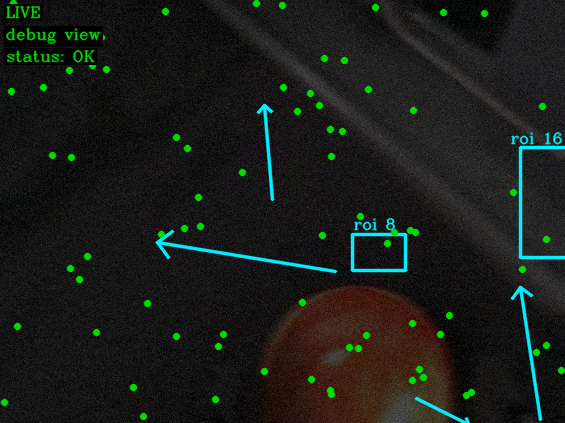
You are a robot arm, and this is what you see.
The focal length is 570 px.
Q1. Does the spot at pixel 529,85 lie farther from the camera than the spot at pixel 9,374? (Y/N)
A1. N

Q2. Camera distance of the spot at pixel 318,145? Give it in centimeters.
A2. 24.0 cm

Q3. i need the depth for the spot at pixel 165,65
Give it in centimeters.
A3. 26.6 cm

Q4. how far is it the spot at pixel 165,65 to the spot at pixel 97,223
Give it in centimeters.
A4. 8.1 cm

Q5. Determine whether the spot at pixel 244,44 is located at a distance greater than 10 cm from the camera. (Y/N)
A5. Y

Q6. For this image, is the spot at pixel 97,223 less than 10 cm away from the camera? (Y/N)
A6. N

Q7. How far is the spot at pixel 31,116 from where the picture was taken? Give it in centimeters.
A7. 26.1 cm

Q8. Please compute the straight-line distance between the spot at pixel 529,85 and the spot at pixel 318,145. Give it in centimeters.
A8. 10.4 cm

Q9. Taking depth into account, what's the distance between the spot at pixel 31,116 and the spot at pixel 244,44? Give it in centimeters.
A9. 10.2 cm

